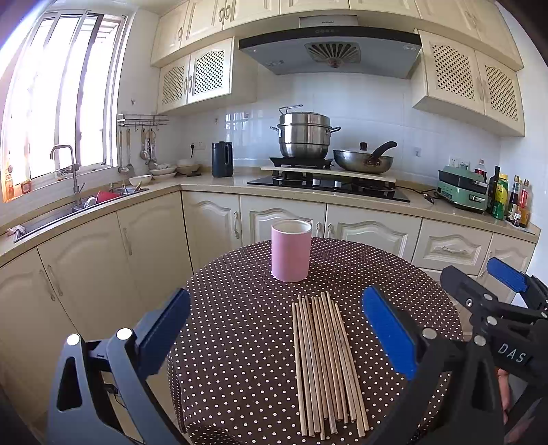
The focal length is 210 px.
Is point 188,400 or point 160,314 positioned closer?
point 160,314

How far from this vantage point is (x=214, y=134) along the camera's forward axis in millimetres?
1579

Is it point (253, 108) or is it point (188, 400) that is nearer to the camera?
point (188, 400)

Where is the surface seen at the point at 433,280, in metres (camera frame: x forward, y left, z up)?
(0.398, -0.383, -0.126)

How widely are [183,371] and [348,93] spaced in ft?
4.981

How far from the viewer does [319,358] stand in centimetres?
24.9

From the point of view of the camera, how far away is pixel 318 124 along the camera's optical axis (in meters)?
0.952

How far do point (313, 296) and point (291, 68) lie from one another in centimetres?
140.5

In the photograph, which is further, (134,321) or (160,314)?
(134,321)

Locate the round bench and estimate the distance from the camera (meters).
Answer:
[239,342], 0.281 meters

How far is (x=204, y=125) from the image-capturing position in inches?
62.12

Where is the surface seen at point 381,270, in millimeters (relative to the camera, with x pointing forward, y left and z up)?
(462, -255, -100)

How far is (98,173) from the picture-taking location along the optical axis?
1020 mm

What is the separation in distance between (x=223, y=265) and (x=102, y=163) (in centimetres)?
140.4

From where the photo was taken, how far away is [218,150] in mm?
1236

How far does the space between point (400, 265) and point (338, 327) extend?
0.291 meters

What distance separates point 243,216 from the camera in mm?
1021

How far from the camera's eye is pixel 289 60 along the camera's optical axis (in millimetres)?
983

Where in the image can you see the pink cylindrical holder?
[291, 251]
